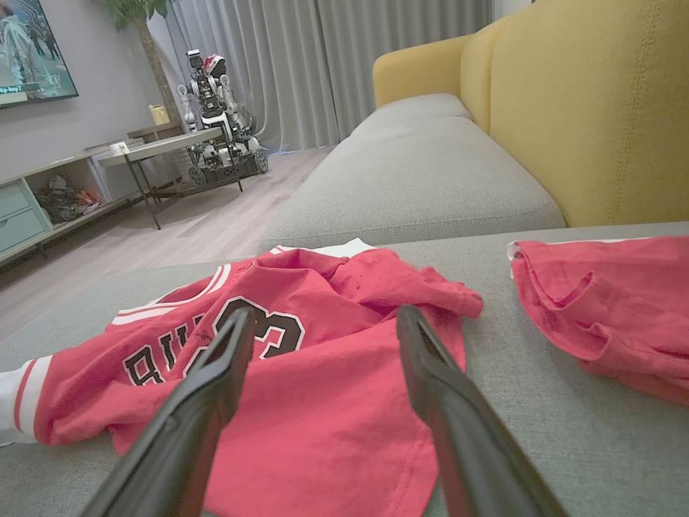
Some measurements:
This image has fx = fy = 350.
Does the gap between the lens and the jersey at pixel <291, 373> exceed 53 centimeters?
No.
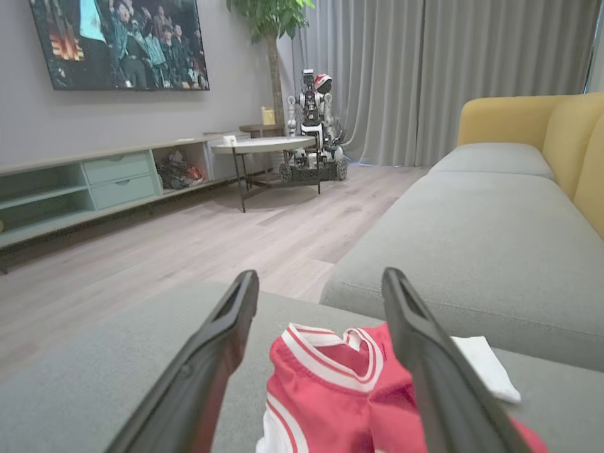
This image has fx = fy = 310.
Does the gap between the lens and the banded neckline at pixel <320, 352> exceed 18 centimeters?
Yes.
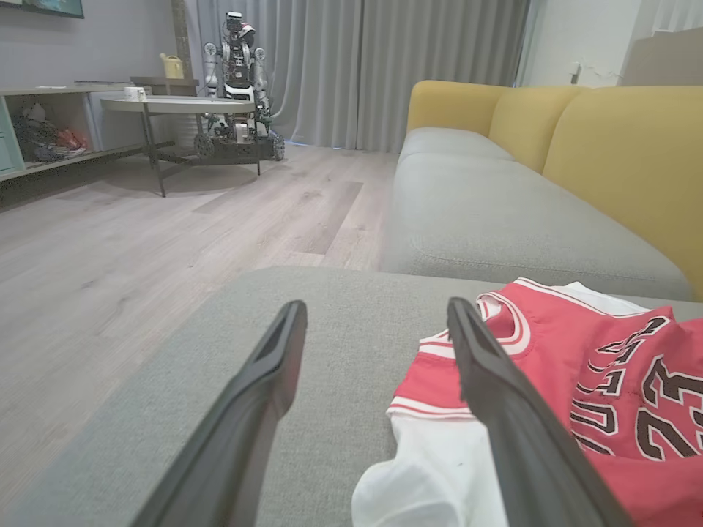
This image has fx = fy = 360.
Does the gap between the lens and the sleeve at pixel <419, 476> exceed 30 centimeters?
No.
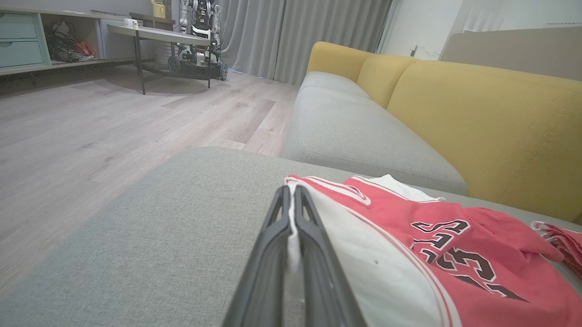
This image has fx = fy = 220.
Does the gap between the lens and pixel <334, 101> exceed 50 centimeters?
Yes.
